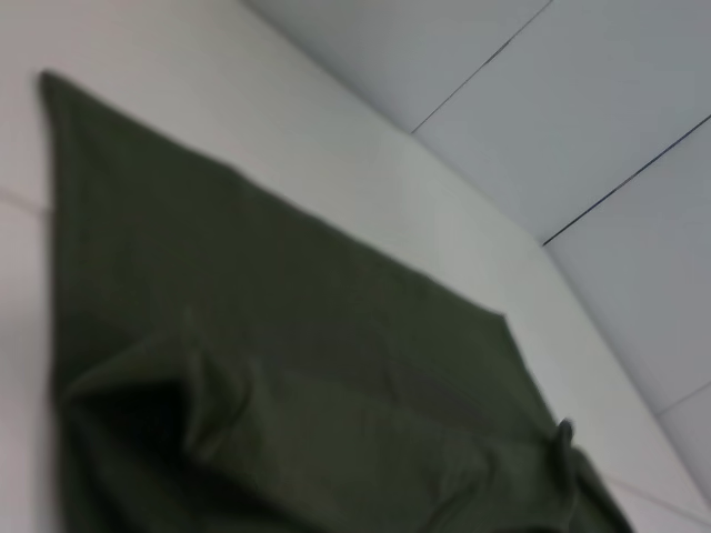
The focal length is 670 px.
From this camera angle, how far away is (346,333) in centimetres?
47.3

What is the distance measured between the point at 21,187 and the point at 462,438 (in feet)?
1.114

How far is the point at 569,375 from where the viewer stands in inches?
32.86

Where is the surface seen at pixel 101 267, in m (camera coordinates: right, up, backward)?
(-0.120, 0.002, -0.332)

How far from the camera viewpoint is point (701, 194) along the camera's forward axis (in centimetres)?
112.3

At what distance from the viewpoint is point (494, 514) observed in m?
0.463

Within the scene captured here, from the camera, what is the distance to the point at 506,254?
1.011 meters

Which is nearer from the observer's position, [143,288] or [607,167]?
[143,288]

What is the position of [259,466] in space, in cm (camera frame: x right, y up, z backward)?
(-4.2, -9.4, -32.4)

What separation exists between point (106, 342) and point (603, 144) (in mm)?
1039

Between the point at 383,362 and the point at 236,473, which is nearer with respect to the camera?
the point at 236,473

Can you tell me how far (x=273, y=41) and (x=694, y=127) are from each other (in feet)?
2.473

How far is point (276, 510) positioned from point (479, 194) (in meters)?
0.913

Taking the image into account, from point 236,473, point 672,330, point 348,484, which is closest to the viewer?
point 236,473

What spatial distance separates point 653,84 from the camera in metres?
1.088

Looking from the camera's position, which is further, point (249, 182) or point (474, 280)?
point (474, 280)

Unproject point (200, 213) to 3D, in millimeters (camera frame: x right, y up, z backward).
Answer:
(-94, 37, -432)

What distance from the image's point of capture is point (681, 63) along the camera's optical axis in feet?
3.512

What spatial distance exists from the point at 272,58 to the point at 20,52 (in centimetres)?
40.4

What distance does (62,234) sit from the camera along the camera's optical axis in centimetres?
33.0

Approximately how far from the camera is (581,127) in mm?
1119

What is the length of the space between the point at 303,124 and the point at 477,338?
0.929 feet

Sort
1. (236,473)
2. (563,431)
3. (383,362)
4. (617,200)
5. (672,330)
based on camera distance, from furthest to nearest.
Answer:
(617,200) > (672,330) > (563,431) > (383,362) > (236,473)
